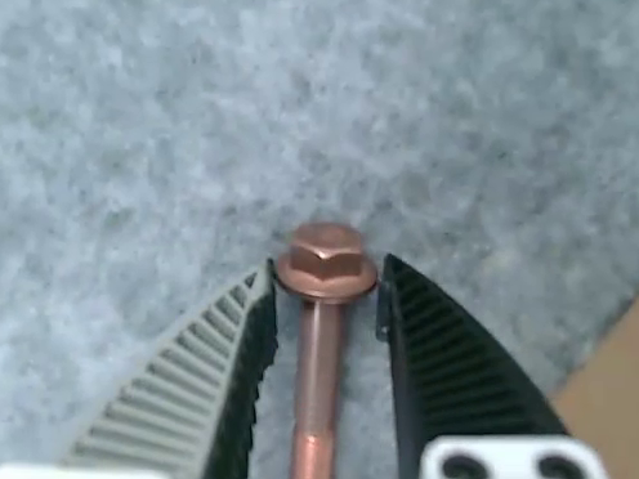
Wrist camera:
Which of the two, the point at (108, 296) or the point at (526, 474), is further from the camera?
point at (108, 296)
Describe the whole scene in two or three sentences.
Two ridged, dark gripper fingers reach in from the bottom of the view, with a copper-coloured flanged hex bolt between them. Behind them is a mottled grey surface, and a plain tan object or surface shows at the lower right edge.
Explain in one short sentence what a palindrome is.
A palindrome is a word or phrase that reads the same forwards and backwards, such as "level".
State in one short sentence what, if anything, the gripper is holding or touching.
The gripper's fingertips are on either side of the head of a copper-coloured bolt, apparently touching or nearly touching it.
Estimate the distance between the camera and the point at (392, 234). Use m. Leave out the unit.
0.122
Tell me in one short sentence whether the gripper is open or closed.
The gripper is partly open, with a gap between its two fingers.
